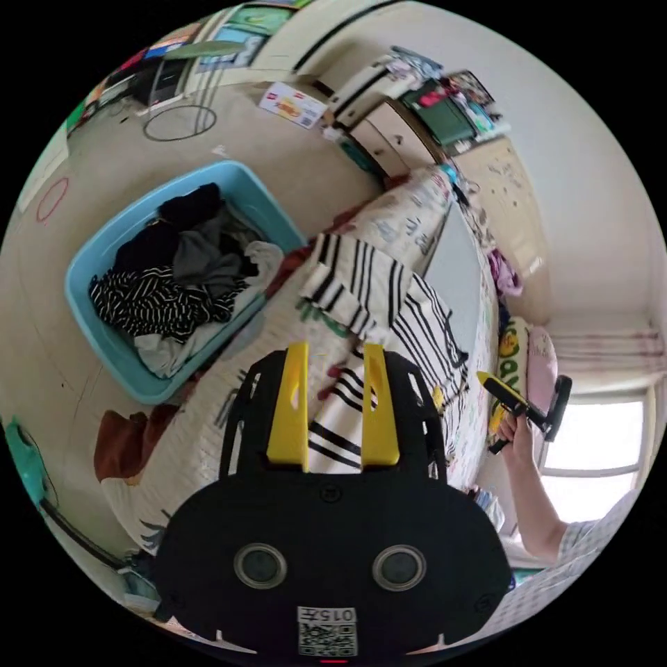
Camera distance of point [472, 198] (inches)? 35.7 in.
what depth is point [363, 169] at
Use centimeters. 106.3 cm.
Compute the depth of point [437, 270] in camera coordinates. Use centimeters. 49.7 cm.
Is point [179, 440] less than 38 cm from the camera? Yes.
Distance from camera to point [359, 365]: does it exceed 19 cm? Yes.
